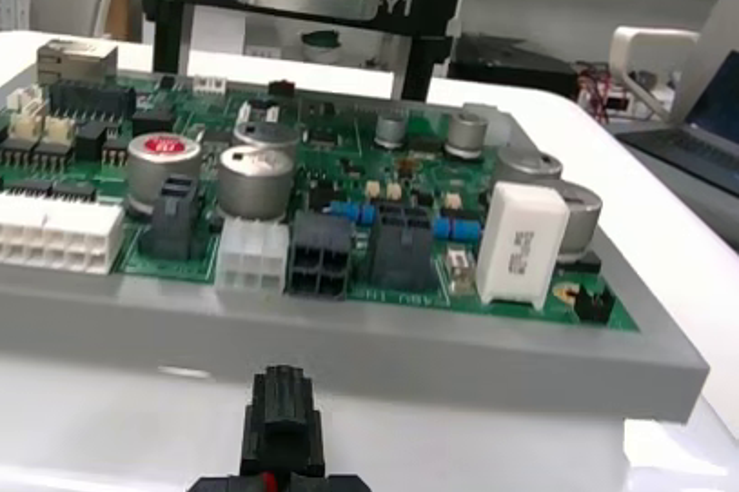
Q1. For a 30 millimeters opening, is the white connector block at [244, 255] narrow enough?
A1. yes

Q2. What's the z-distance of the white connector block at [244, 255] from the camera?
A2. 15.0 centimeters

